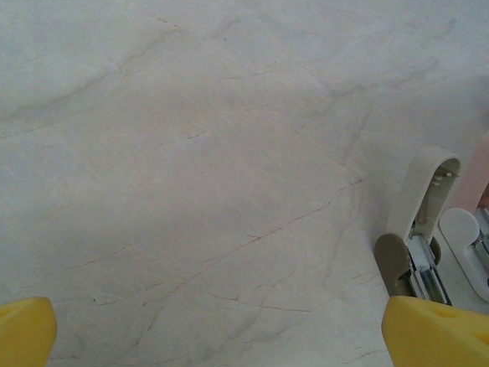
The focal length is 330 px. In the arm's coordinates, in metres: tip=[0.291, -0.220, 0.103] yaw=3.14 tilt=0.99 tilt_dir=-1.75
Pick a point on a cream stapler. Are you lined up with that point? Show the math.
Cream stapler: pixel (408, 250)
Spot straight below the gripper: (174, 342)
Gap right in the picture ≈ 0.132 m
Gap up in the picture ≈ 0.048 m
Picture right, in the arm's axes = (cos(yaw), sin(yaw)) = (cos(3.14), sin(3.14)) = (-1.000, 0.002)
Picture up, in the arm's axes = (-sin(yaw), cos(yaw)) = (-0.002, -1.000)
Move = gap right × picture right + gap up × picture up = 0.132 × (-1.000, 0.002) + 0.048 × (-0.002, -1.000) = (-0.132, -0.048) m
New position = tip + move = (0.291, -0.220) + (-0.132, -0.048) = (0.159, -0.268) m
Distance to move = √((-0.132)² + (-0.048)²) = 0.140 m
Lined up (within 0.02 m)? 0.140 ≥ 0.02, so no
